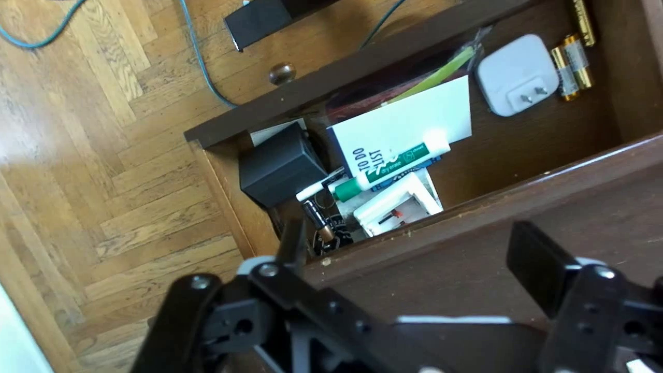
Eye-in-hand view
- How far is the loose battery at pixel (318, 220) located from the white to-do card at pixel (414, 114) in m? Format: JSON
- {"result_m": 0.144}
- For my lab report, what is the width of the black box at pixel (279, 168) in m? Format: JSON
- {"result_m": 0.081}
- How long would a straight line from the green marker at pixel (393, 170) to the white box at pixel (383, 199) be in m? Format: JSON
- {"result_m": 0.029}
